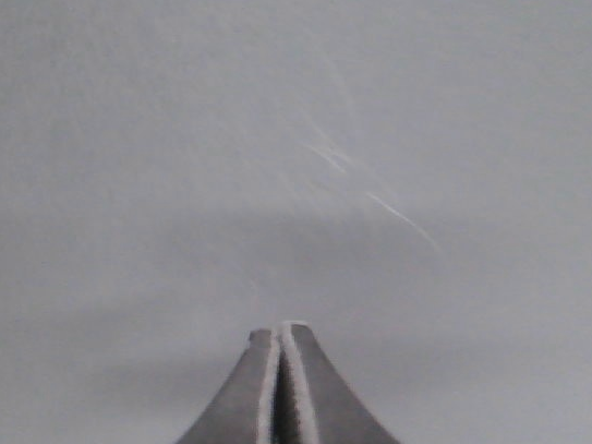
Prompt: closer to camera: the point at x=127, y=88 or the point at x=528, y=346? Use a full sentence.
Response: Between the point at x=528, y=346 and the point at x=127, y=88, the nearer to the camera turns out to be the point at x=127, y=88.

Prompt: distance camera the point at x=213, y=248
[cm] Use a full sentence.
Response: The camera sees the point at x=213, y=248 at a depth of 19.8 cm.

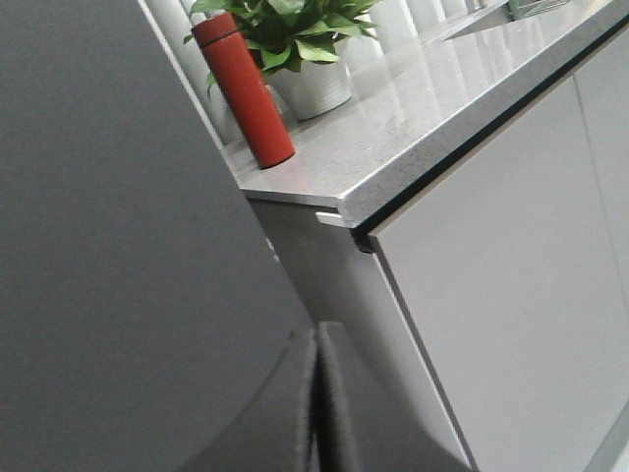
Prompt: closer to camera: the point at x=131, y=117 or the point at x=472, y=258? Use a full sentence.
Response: Between the point at x=472, y=258 and the point at x=131, y=117, the nearer to the camera turns out to be the point at x=131, y=117.

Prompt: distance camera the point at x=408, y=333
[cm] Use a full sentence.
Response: The camera sees the point at x=408, y=333 at a depth of 66.3 cm.

